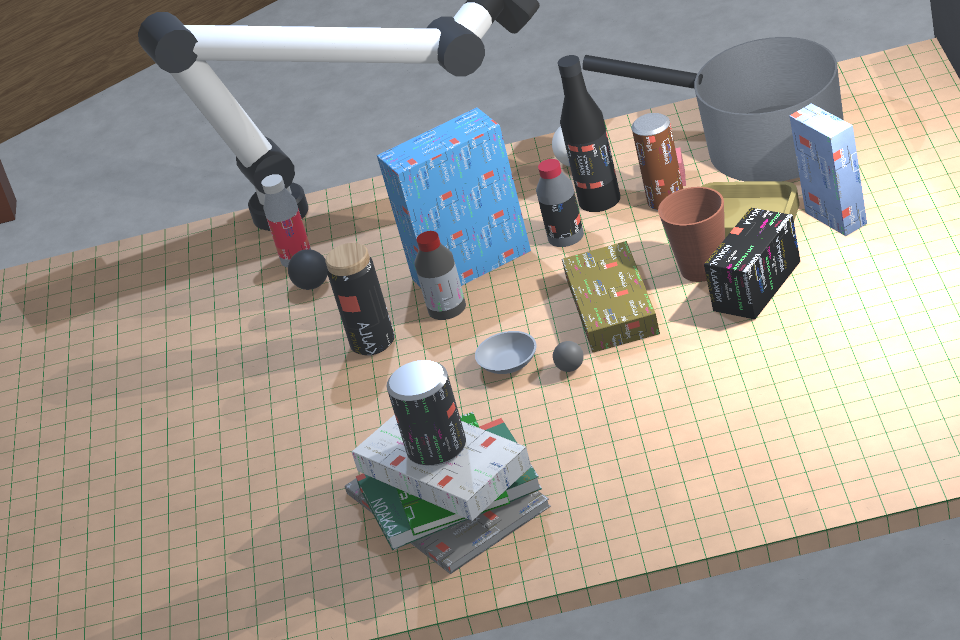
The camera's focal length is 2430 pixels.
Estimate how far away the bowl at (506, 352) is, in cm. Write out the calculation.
Real size ≈ 7.7 cm
Endpoints: (475, 352), (534, 352)
Size in the image = 534 - 475 = 59 px
Distance = focal length * real size / size in the image = 2430 * 7.7 / 59 = 317.1 cm
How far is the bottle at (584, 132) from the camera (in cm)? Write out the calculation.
Real size ≈ 5.8 cm
Endpoints: (564, 137), (605, 128)
Size in the image = sqrt((605 - 564)^2 + (137 - 128)^2) = 42 px
Distance = focal length * real size / size in the image = 2430 * 5.8 / 42 = 335.6 cm
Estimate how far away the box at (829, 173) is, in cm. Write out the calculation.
Real size ≈ 17.2 cm
Endpoints: (818, 107), (839, 232)
Size in the image = sqrt((839 - 818)^2 + (232 - 107)^2) = 127 px
Distance = focal length * real size / size in the image = 2430 * 17.2 / 127 = 329.1 cm
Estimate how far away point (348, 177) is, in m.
5.196
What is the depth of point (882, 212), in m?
3.256
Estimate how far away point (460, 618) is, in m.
2.800
